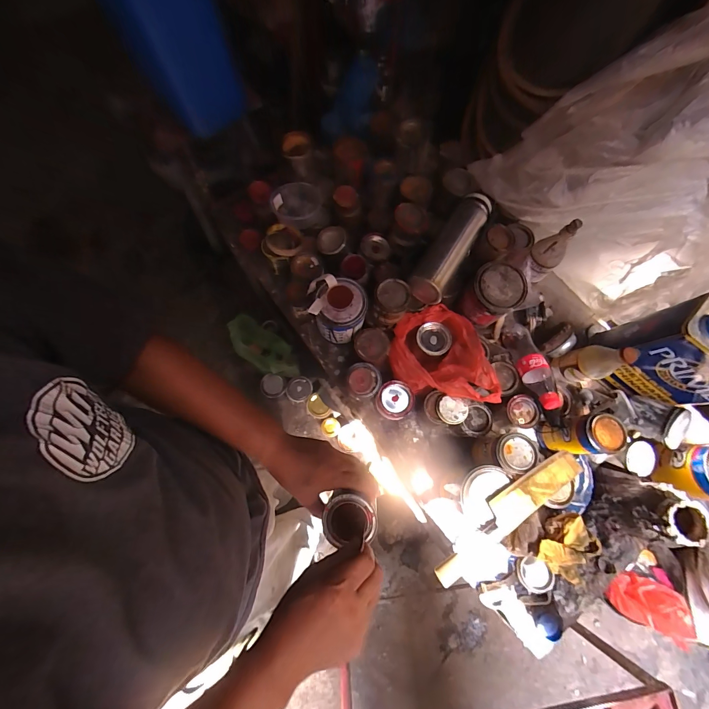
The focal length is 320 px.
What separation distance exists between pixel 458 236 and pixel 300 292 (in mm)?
334

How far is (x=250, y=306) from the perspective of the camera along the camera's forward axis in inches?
61.15

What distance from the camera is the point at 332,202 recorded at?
0.735 metres

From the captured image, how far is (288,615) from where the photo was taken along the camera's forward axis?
313 millimetres

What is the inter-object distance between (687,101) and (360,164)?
0.618m

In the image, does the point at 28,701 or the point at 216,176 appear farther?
the point at 216,176

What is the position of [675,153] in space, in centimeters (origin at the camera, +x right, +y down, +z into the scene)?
(61.4, -38.4, 62.5)

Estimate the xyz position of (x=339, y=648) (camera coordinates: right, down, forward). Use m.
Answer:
(-0.015, 0.282, 0.307)

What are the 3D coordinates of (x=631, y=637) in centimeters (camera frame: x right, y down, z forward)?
(105.8, 107.9, 122.6)

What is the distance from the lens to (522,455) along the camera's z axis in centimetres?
55.6

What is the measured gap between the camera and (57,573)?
20.6 cm

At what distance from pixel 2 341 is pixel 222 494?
0.821 feet

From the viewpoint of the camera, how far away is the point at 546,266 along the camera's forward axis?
710 millimetres

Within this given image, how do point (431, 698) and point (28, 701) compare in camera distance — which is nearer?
point (28, 701)

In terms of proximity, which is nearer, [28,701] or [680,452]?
[28,701]

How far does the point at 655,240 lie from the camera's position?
69.5cm

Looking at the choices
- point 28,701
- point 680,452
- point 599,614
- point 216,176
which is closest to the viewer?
point 28,701

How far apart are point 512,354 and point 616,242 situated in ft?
1.120

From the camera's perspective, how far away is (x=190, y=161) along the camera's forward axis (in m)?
0.969

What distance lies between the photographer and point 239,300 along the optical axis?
5.141 ft

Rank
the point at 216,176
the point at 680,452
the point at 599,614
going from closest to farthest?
the point at 680,452, the point at 216,176, the point at 599,614

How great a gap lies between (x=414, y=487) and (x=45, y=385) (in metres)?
0.583

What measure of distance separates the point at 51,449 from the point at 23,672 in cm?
12.4
